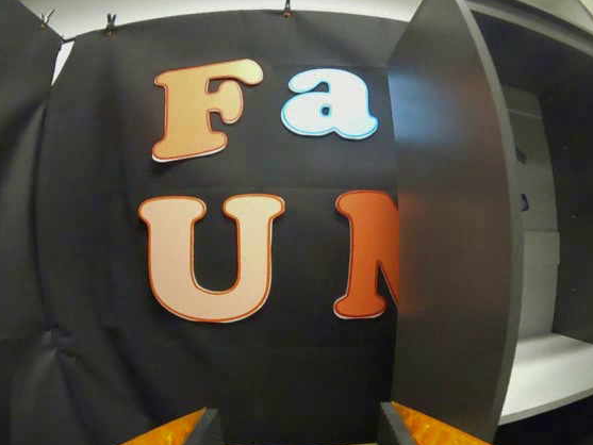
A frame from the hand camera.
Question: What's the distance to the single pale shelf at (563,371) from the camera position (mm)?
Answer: 334 mm

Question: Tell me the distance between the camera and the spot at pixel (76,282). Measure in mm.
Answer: 676 mm

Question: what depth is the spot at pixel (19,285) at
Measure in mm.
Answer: 551 mm

